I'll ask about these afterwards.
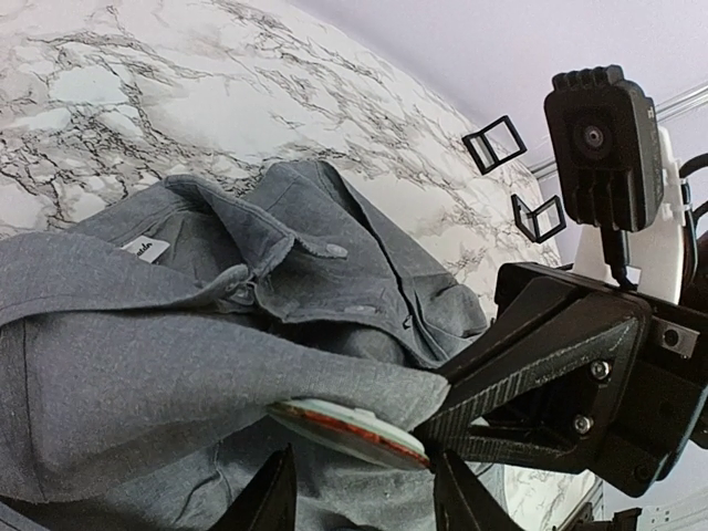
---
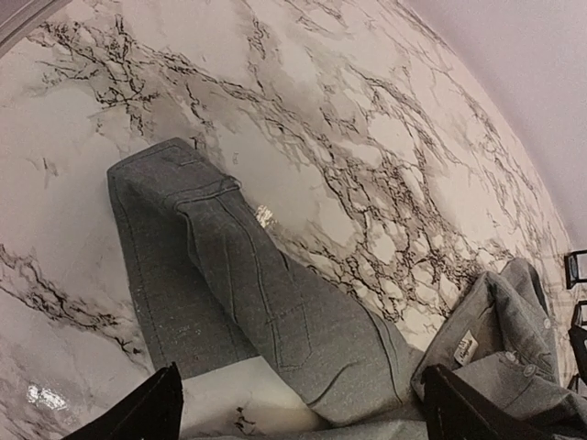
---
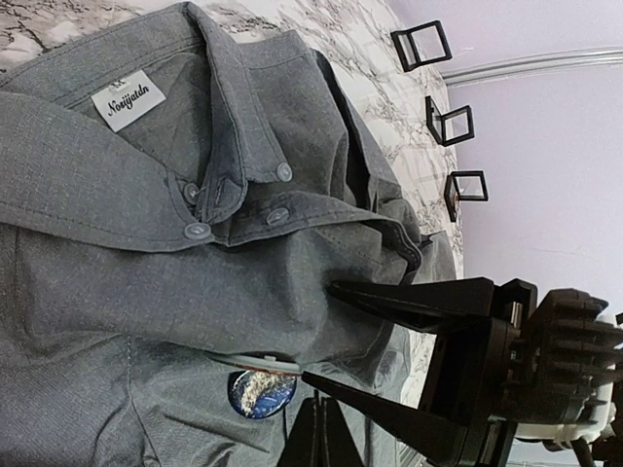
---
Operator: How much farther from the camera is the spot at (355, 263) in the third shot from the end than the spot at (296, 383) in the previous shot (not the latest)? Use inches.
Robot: 3.5 inches
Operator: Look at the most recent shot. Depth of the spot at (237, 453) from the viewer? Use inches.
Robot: 5.9 inches
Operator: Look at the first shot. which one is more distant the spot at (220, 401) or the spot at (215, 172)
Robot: The spot at (215, 172)
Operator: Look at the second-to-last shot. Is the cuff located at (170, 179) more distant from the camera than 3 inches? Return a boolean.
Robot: True
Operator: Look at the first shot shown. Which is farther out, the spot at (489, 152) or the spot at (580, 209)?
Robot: The spot at (489, 152)
